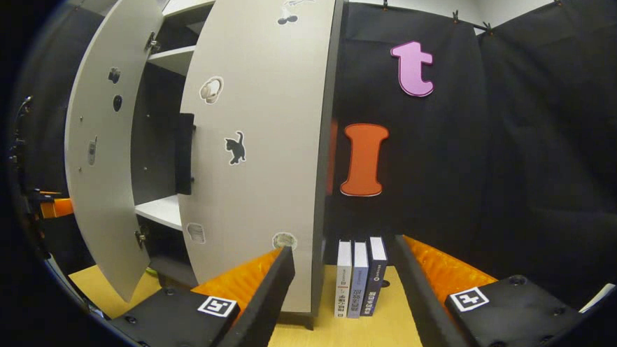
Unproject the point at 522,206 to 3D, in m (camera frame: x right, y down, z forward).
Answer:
(0.864, 0.195, 0.590)

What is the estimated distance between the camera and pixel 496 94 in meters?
0.696

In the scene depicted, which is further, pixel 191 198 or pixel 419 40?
pixel 419 40

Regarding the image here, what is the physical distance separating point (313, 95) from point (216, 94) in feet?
0.610

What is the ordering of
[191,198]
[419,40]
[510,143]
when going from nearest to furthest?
[191,198], [510,143], [419,40]

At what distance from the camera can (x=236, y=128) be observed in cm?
37.8

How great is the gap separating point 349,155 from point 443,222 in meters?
0.552

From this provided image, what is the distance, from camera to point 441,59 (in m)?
0.756

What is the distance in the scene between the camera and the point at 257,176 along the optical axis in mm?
388

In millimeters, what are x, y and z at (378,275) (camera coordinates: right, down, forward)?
(175, 316, 518)

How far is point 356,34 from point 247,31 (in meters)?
0.659

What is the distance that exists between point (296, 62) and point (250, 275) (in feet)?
1.218

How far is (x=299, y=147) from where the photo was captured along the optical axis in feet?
1.221

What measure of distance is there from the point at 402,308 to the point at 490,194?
2.235 ft

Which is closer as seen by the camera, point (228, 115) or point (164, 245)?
point (228, 115)

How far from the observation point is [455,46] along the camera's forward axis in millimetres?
727

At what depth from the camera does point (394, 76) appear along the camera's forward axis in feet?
2.591

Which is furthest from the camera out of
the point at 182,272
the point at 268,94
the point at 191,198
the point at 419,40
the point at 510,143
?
the point at 419,40

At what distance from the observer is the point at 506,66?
60.5cm

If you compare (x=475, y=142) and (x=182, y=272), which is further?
(x=475, y=142)

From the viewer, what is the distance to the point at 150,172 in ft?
1.806

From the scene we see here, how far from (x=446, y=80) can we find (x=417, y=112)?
0.797ft

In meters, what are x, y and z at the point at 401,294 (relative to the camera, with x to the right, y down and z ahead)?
(0.326, 0.533, 0.673)
